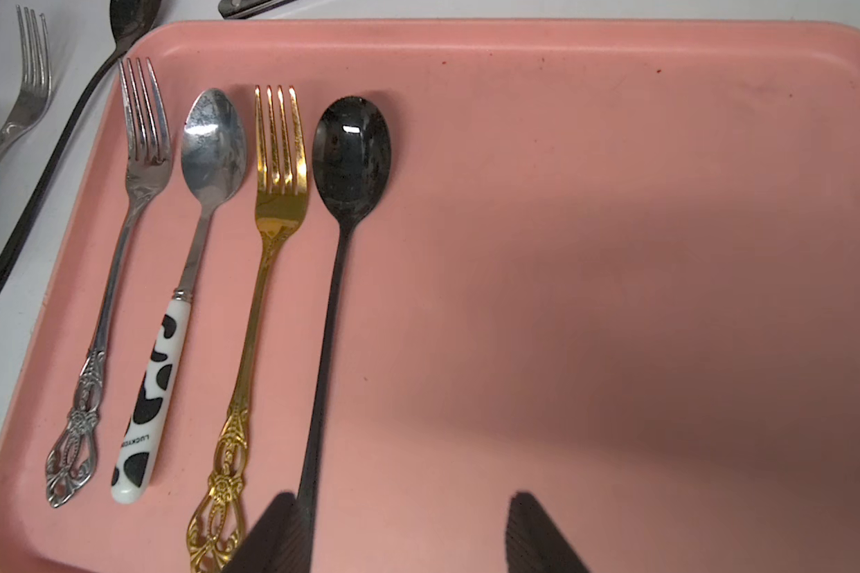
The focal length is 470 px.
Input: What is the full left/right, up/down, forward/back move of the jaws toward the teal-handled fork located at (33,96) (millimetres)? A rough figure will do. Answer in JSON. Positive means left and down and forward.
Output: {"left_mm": 229, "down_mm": -40, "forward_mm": 233}
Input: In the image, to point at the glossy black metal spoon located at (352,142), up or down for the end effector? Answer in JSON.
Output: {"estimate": "up"}
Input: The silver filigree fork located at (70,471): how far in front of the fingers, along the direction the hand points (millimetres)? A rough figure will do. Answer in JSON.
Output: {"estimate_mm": 87}
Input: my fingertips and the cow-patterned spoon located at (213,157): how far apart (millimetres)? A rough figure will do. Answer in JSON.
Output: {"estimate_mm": 195}
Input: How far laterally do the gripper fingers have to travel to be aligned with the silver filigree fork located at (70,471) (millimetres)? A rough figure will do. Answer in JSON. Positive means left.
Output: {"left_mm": 155}
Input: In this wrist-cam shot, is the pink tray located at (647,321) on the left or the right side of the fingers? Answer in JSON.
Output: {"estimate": "right"}
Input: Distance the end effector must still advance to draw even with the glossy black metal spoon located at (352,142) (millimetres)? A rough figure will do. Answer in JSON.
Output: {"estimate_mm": 153}
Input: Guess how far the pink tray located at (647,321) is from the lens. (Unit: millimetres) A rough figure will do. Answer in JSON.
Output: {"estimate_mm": 194}
